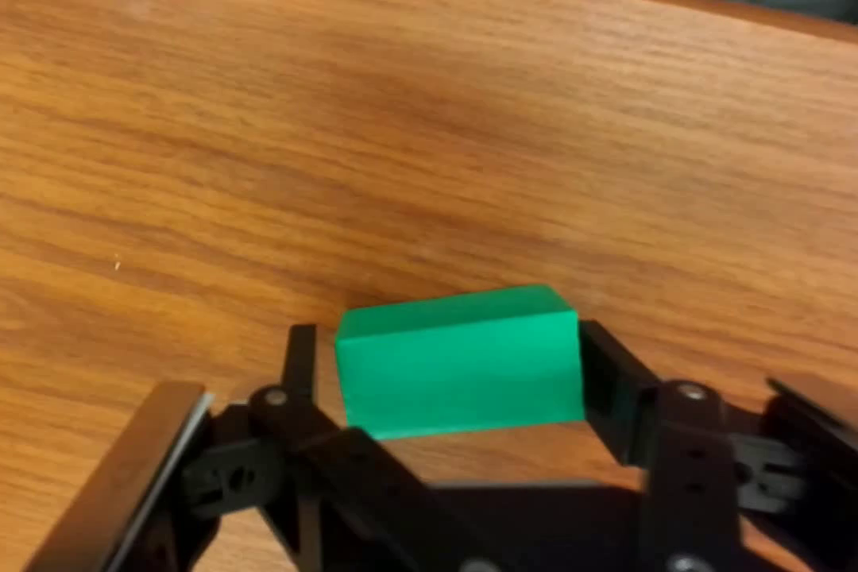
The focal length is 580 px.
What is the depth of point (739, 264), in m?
0.177
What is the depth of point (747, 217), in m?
0.173
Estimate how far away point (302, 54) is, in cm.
17.6
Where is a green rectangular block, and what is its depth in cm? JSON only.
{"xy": [461, 376], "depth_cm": 14.7}
